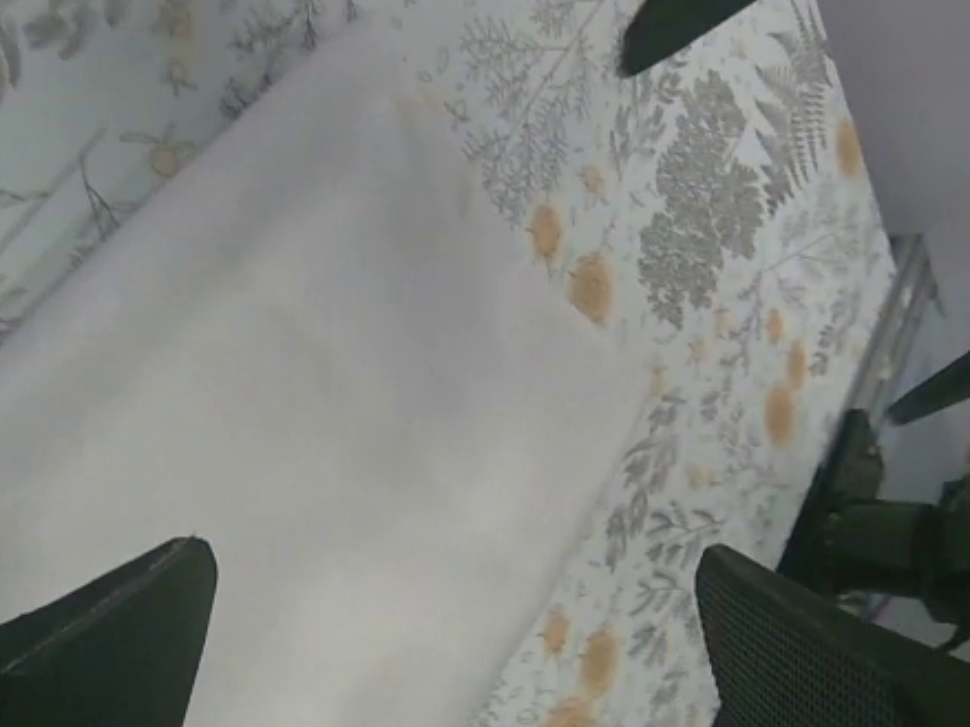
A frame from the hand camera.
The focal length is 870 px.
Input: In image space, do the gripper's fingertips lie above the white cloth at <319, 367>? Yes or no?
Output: no
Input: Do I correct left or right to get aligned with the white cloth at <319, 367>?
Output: left
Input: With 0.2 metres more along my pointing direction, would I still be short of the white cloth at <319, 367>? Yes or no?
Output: no
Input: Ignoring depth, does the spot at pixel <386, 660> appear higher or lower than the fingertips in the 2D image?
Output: lower
